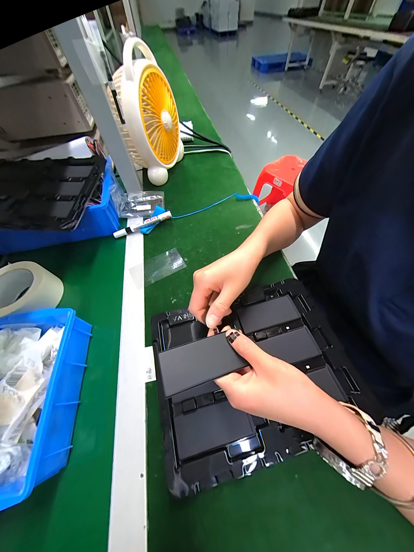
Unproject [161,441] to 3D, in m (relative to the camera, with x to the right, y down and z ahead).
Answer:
(-0.059, 0.215, 0.230)

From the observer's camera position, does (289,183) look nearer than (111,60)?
No

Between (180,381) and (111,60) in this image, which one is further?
(111,60)

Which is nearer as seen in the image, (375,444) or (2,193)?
(375,444)

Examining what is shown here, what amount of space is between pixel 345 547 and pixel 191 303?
289 millimetres

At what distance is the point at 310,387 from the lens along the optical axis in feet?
0.558

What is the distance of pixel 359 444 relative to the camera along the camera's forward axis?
0.159 metres

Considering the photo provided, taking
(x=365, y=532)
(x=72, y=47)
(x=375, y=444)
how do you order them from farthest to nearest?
(x=72, y=47)
(x=365, y=532)
(x=375, y=444)

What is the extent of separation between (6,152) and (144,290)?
531mm

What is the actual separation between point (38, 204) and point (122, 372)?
35.3 centimetres

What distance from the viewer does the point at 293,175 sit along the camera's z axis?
104.2cm

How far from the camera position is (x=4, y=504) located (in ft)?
0.541

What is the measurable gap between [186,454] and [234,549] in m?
0.093

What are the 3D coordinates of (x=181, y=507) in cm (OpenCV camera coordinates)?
(-2.9, 26.4, 20.2)

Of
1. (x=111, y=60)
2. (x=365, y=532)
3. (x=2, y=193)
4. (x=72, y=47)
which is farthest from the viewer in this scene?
(x=111, y=60)

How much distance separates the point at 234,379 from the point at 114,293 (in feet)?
1.582

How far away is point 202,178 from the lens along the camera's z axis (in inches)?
20.95

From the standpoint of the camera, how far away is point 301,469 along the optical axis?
0.214m

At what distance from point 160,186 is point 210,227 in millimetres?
224

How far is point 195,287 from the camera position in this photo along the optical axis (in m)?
0.228

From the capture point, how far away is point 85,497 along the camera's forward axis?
0.365 metres

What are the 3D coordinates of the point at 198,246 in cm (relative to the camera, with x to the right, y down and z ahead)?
(-1.9, -6.8, 40.4)

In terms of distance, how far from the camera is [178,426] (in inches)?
9.02
